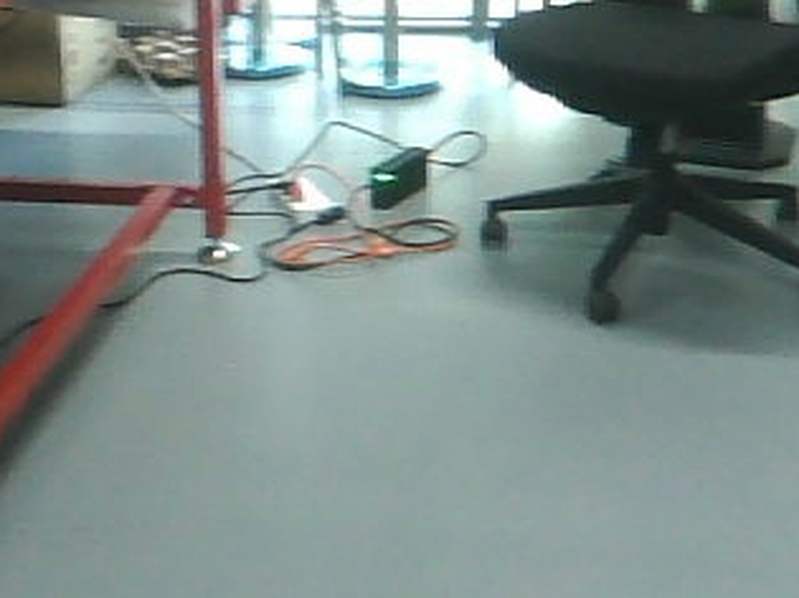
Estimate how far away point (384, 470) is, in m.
1.804
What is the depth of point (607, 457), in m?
1.787
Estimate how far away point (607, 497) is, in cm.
172.8
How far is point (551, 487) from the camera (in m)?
1.722
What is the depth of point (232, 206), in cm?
242.6
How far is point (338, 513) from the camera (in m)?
1.705
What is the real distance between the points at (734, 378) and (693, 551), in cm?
50.1
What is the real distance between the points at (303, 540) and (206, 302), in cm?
74.6
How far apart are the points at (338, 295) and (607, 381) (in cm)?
56.3
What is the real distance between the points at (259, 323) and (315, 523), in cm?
63.4
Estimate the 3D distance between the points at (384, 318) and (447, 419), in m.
0.383
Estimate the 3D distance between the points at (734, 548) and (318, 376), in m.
0.724
